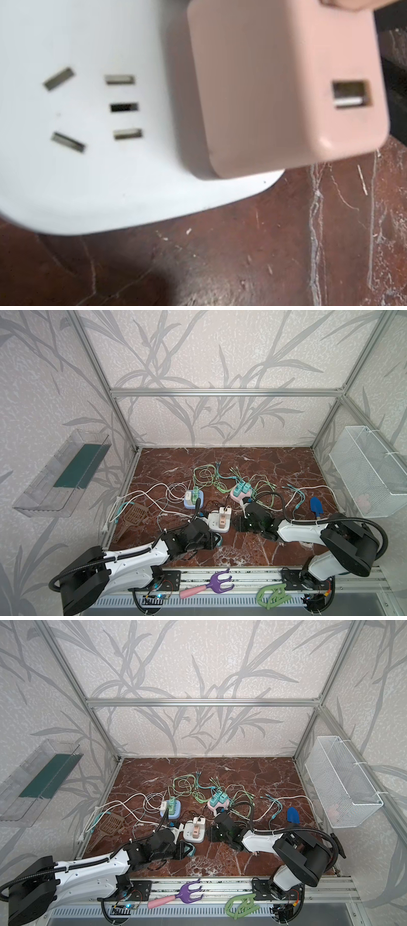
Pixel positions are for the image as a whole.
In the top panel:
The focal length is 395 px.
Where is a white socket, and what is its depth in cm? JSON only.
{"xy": [42, 63], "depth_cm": 8.8}
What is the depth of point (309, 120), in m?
0.071
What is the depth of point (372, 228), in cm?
20.1
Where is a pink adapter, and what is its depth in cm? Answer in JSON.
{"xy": [287, 63], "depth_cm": 7.2}
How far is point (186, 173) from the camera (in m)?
0.107
